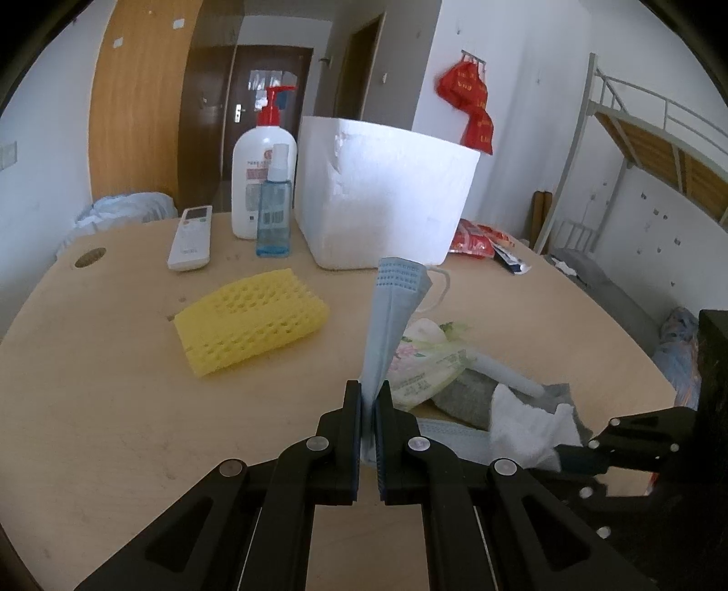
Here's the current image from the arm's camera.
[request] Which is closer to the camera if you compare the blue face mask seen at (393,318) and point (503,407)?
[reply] the blue face mask seen at (393,318)
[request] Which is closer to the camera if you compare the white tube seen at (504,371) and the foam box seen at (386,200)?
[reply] the white tube
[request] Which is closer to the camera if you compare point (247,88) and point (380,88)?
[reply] point (380,88)
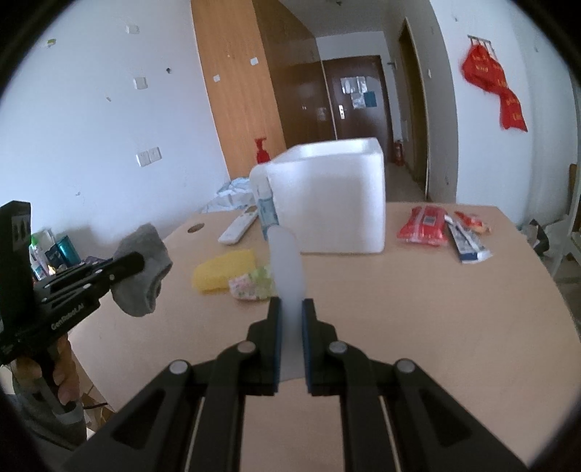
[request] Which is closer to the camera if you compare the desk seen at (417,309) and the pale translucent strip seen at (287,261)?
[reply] the pale translucent strip
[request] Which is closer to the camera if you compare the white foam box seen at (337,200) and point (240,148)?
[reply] the white foam box seen at (337,200)
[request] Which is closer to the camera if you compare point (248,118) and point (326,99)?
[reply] point (248,118)
